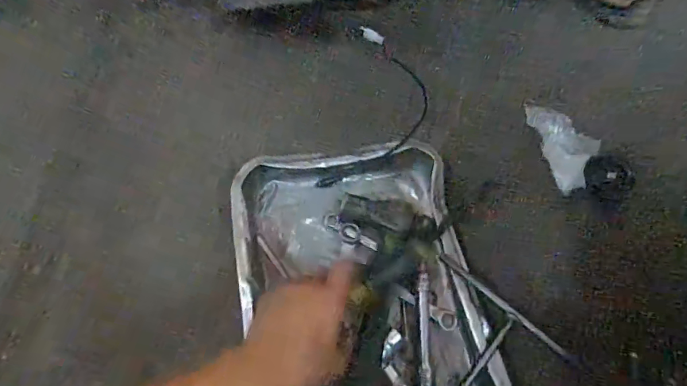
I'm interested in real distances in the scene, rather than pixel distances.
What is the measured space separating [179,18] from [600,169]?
62.9 cm

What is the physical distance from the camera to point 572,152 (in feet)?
1.886

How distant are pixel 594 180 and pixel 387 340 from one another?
0.330m

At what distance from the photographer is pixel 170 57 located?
0.675 meters

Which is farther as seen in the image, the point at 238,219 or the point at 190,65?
the point at 190,65

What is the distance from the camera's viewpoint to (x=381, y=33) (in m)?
0.652

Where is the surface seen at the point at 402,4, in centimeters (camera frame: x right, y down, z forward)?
(8.6, -27.6, 64.2)

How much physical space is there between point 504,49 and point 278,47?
33.4 centimetres

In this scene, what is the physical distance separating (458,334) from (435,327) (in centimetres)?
2.6

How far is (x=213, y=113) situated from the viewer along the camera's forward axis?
2.296 feet

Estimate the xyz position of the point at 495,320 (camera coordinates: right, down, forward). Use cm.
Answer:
(16.2, 13.6, 47.1)

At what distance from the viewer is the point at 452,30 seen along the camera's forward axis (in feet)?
2.126

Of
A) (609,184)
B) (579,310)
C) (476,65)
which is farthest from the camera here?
(476,65)

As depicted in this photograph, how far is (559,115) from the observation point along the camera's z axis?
60.2 centimetres

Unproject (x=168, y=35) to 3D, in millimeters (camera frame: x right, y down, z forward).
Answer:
(-264, -238, 666)

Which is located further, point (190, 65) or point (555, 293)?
point (190, 65)

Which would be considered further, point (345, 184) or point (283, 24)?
point (283, 24)

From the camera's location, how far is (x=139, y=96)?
0.671 metres

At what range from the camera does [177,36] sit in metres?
0.672

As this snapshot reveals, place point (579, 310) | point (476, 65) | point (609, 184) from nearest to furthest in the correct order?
1. point (579, 310)
2. point (609, 184)
3. point (476, 65)

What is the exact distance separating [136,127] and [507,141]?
550mm

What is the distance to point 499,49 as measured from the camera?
63.5cm

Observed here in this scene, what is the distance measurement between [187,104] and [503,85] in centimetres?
48.1
